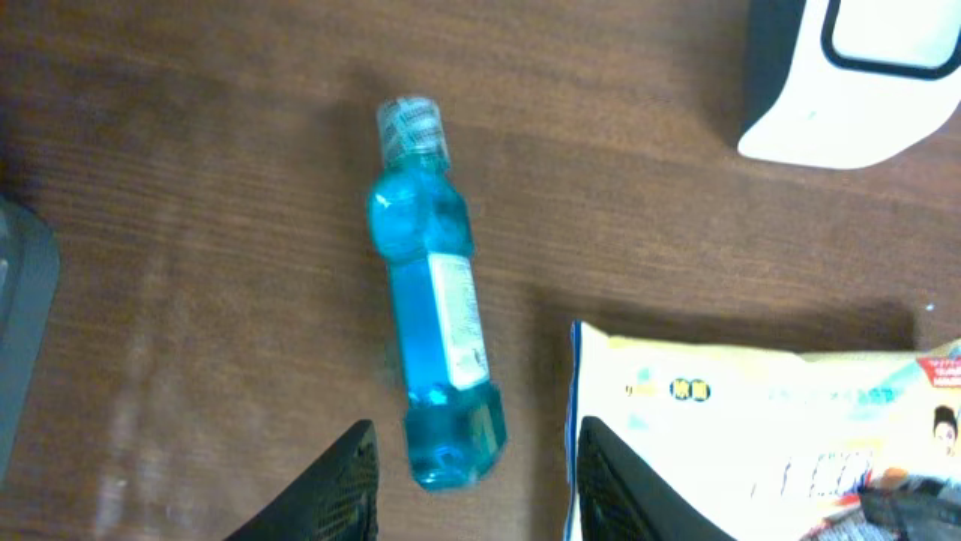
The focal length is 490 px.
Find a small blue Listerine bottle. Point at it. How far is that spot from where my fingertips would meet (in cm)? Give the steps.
Where the fingertips would meet: pixel (476, 444), depth ≈ 9.5 cm
Small blue Listerine bottle: pixel (455, 429), depth ≈ 19.4 cm
Forward = object depth - fingertip depth = 19.4 - 9.5 = 9.9 cm
Right of the fingertips ≈ -0.9 cm
Down from the fingertips ≈ 2.9 cm
Distance = sqrt(forward^2 + right^2 + down^2) = sqrt(9.9^2 + (-0.9)^2 + 2.9^2) = 10.4 cm
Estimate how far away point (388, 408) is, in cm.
26.3
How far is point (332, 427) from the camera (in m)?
0.260
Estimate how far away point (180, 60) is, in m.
0.280
